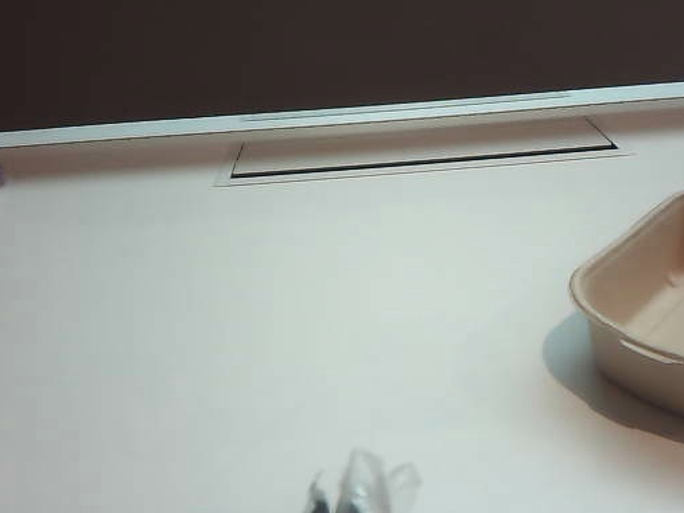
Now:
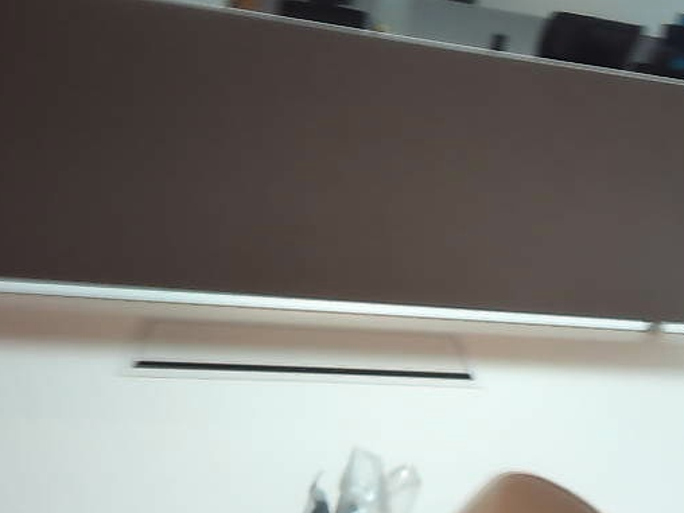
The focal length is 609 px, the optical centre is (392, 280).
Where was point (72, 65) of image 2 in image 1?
out of view
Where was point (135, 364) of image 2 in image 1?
[229, 177]
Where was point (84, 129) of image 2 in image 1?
out of view
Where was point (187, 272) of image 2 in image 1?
[272, 89]
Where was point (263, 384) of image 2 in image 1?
[368, 178]
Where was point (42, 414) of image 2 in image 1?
[137, 221]
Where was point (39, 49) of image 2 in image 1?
out of view
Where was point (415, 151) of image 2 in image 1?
out of view
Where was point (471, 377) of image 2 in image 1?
[617, 147]
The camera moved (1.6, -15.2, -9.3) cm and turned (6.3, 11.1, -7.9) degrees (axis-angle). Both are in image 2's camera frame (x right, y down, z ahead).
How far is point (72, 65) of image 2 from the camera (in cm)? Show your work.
In image 1: out of view, so can't triangulate
Depth ≈ 61.7 cm
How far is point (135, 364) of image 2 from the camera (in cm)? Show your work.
In image 1: (229, 177)
Lens distortion: small
With the camera's turn undone = (229, 177) rotated by (-6.3, -11.1, 7.9) degrees = (110, 209)
Disparity in y = 209 - 364 = -155 px
Pixels from centre = 209 - 280 = -71 px
Depth = (focal length · move down - pixels from centre · move ahead) / disparity = (609 · (-15.2) - (-71) · (-9.3)) / (-155) = (-9256.8 - 660.3) / (-155) = -9917.1 / (-155) = 64.0 cm
